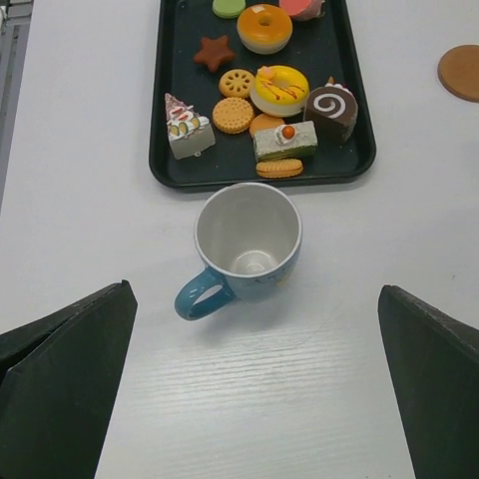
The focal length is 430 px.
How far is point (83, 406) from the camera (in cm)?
10.8
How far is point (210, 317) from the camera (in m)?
0.40
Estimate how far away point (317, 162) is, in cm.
47.5
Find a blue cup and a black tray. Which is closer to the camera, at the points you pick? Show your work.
Blue cup: at (248, 234), depth ≈ 39.5 cm
Black tray: at (319, 52), depth ≈ 54.3 cm
Depths: 39.5 < 54.3
Closer: blue cup
